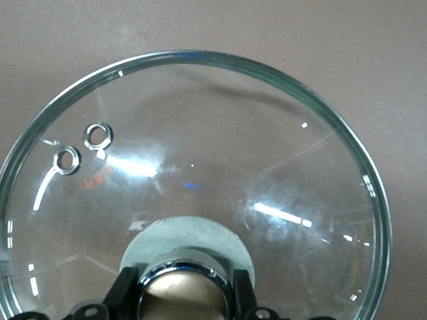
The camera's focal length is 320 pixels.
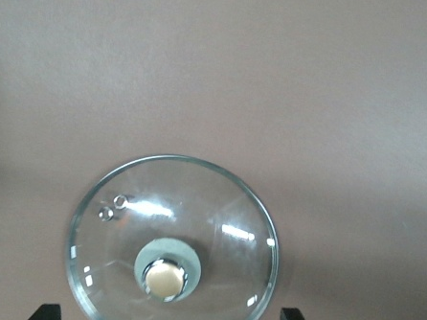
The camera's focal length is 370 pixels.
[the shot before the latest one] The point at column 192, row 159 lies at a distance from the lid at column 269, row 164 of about 5.6 cm.
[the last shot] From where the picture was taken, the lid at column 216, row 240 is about 41.7 cm away.
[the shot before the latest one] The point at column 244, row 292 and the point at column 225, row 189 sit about 10.4 cm from each other.
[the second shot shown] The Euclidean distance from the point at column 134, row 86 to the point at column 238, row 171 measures 14.5 cm.
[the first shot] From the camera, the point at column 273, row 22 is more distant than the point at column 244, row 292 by 10.5 cm.
